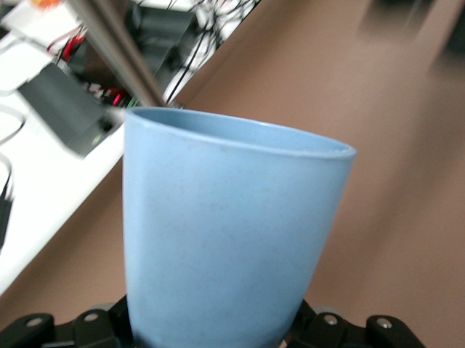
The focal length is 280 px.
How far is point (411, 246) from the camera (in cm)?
46.4
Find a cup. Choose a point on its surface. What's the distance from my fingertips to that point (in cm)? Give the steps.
Where the fingertips would meet: pixel (217, 283), depth ≈ 16.4 cm
Cup: pixel (231, 199), depth ≈ 6.9 cm
Forward = object depth - fingertip depth = 6.9 - 16.4 = -9.5 cm
Right of the fingertips ≈ 0.9 cm
Down from the fingertips ≈ -5.7 cm
Distance = √(forward² + right² + down²) = √((-9.5)² + 0.9² + (-5.7)²) = 11.1 cm
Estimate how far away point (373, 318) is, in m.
0.10
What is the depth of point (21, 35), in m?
0.82
